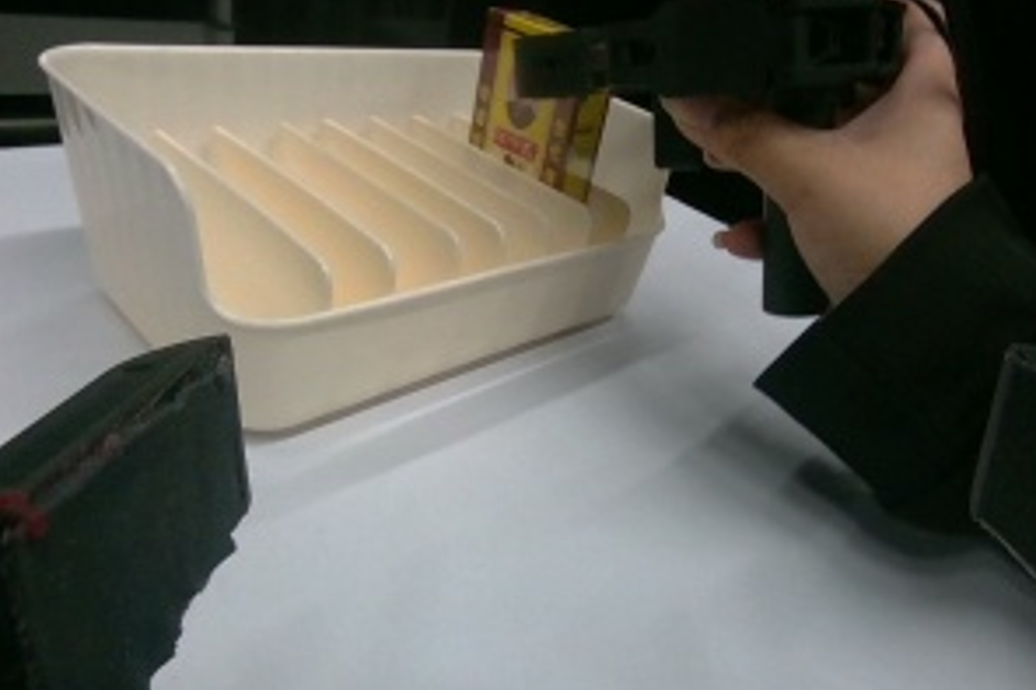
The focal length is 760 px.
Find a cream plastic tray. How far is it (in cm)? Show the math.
Location: (453, 239)
Opposite edges: (89, 238), (652, 238)
Size in pixels = 652 - 89 = 563 px
True size ≈ 22.5 cm
Distance from the camera = focal length * true size / size in pixels = 760 * 22.5 / 563 = 30.4 cm
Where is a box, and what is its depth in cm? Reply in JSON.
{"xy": [540, 131], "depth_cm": 33.5}
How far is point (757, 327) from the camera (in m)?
0.406
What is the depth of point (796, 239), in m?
0.260
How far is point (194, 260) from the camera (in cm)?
21.4
